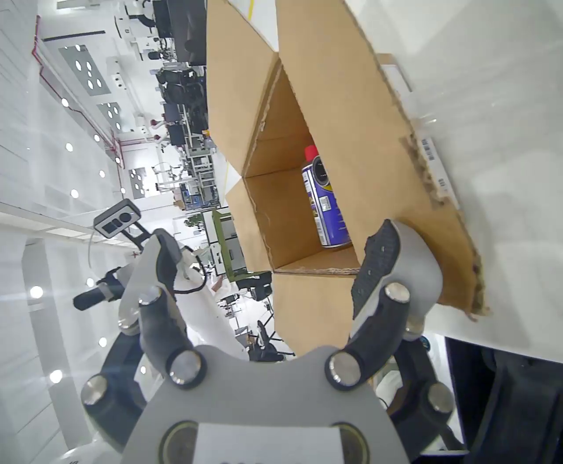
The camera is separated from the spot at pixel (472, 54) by 0.176 m.
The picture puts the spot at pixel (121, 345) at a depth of 0.073 m.
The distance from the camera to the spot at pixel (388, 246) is 0.086 m.
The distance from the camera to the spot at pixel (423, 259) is 0.078 m.
